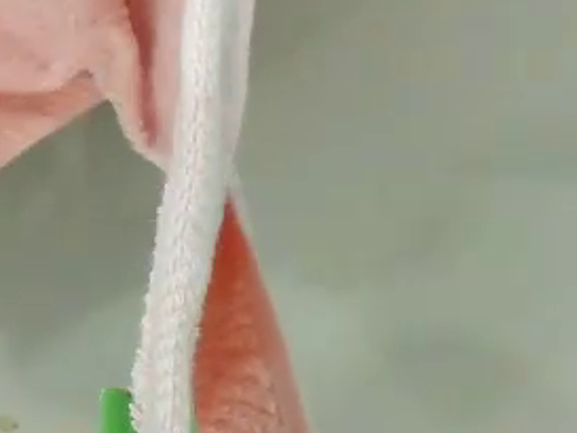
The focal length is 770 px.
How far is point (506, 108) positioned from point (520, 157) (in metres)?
0.034

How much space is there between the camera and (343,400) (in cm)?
55.1

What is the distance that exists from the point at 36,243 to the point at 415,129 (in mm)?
287

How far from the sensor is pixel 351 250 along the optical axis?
52.7 centimetres

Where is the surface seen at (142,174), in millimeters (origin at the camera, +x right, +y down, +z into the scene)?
(-102, -30, 530)

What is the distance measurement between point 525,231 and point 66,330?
13.57 inches

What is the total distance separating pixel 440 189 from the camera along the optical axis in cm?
51.0

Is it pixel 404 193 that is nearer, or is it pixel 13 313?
pixel 404 193

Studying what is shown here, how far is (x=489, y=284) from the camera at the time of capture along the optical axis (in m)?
0.521

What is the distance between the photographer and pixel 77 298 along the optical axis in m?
0.558

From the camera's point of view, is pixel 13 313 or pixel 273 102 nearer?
pixel 273 102

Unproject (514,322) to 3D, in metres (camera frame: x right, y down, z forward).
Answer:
(0.161, 0.073, 0.524)

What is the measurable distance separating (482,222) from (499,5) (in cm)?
14.4

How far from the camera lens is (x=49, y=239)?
550 mm

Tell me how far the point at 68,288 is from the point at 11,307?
0.054 metres

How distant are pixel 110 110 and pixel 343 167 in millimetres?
167

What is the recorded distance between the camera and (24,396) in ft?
1.912

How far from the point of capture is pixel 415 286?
52.7 centimetres

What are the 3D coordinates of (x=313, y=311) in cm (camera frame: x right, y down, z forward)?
(1.9, 6.7, 53.9)

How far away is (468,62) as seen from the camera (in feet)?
1.607
